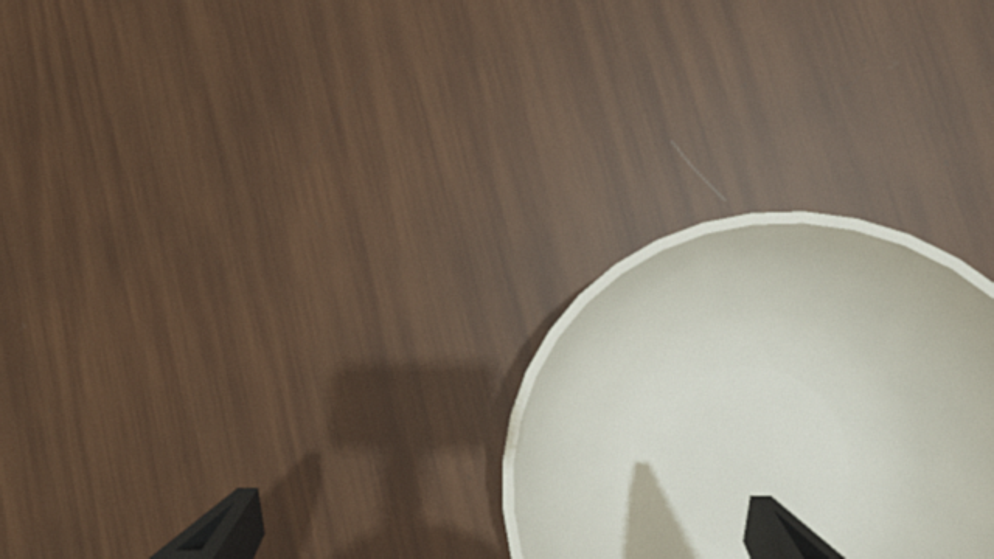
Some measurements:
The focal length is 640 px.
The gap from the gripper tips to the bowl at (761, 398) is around twelve centimetres.
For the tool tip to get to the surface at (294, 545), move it eight centimetres to the left, eight centimetres down and eight centimetres forward.
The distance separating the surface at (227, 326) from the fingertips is sixteen centimetres.
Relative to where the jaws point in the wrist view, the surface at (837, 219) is five centimetres up.
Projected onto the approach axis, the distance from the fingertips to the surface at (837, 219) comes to five centimetres.
